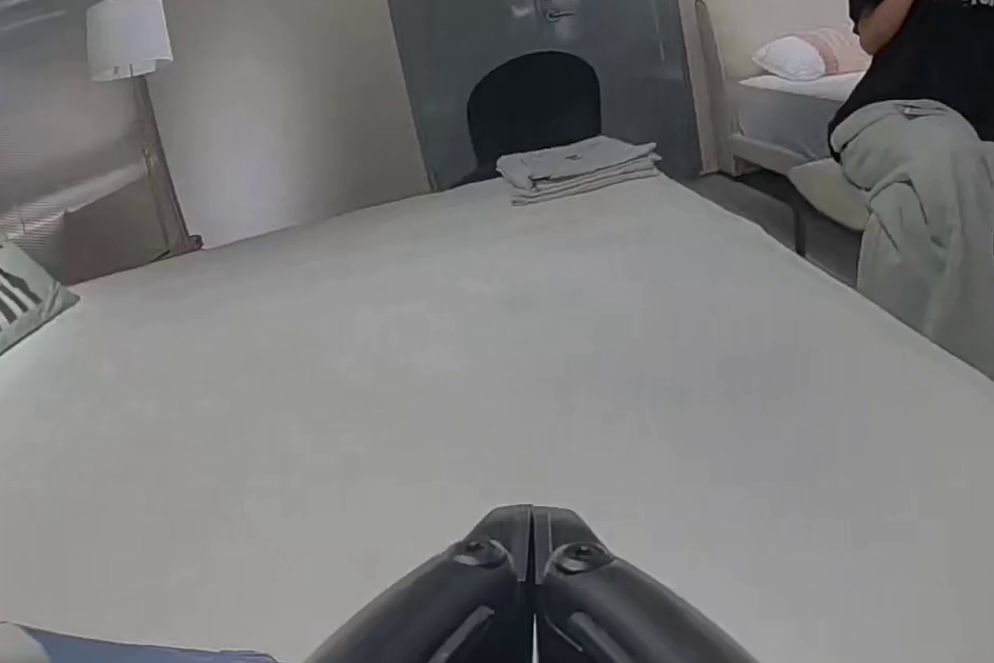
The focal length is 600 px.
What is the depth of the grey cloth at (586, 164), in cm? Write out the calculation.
Real size ≈ 29.8 cm
Edge pixels: (508, 181), (654, 151)
Size in the image = √((654 - 508)² + (181 - 151)²) = 149 px
Depth = focal length · real size / size in the image = 600 · 29.8 / 149 = 120.0 cm
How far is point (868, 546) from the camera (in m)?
0.28
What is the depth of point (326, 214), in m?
2.91
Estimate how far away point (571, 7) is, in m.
2.81
